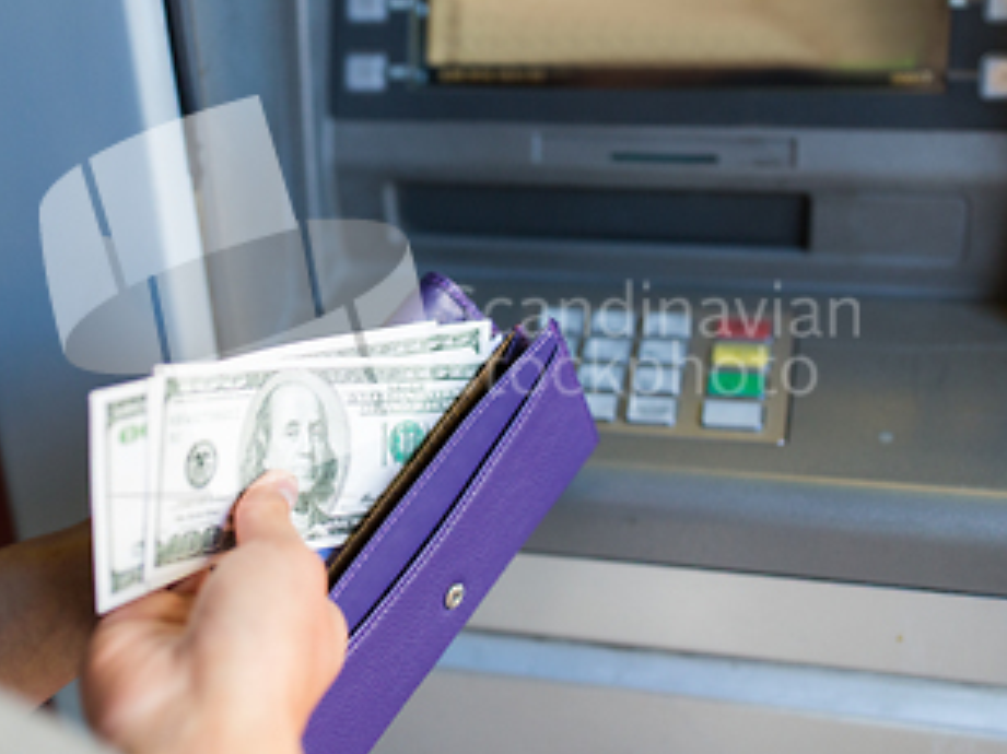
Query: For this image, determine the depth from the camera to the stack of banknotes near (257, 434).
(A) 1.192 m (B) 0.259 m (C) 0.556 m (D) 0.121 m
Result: (C)
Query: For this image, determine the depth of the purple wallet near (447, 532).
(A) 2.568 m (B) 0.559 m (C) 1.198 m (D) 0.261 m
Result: (B)
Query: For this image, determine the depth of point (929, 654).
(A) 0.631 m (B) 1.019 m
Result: (A)
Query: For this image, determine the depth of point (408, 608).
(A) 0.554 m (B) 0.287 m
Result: (A)
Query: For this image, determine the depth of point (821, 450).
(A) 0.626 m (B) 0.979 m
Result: (A)
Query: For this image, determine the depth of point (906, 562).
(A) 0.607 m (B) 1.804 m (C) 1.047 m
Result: (A)
